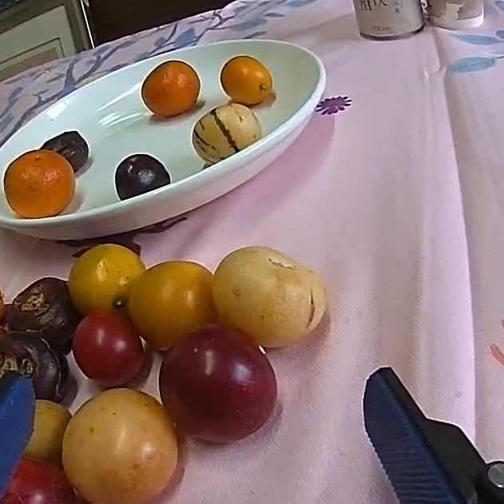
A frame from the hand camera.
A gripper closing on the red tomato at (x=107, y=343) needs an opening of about 1.3in.
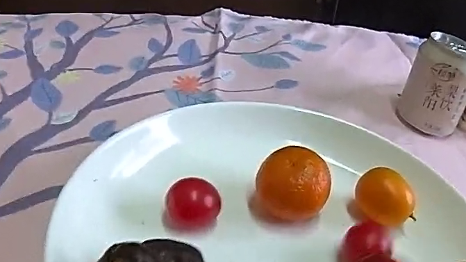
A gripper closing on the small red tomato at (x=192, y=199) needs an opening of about 1.2in.
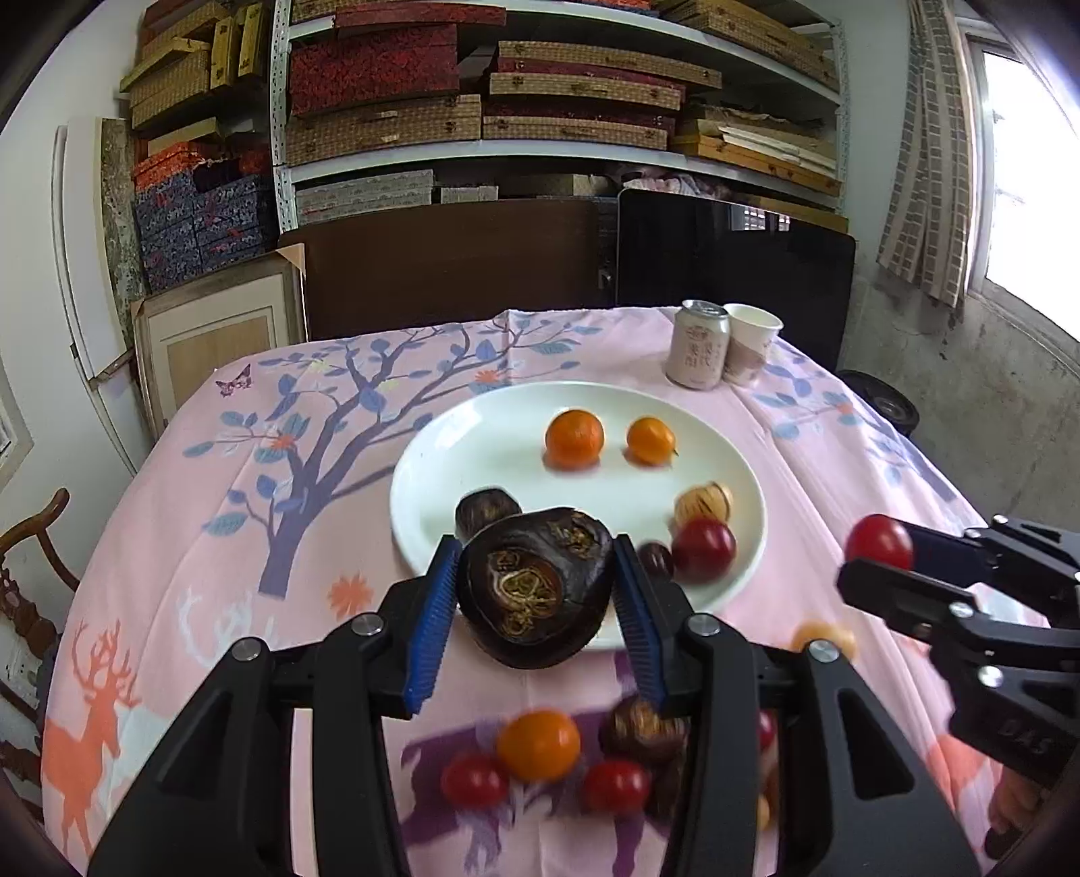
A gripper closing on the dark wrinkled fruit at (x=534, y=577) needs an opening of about 1.6in.
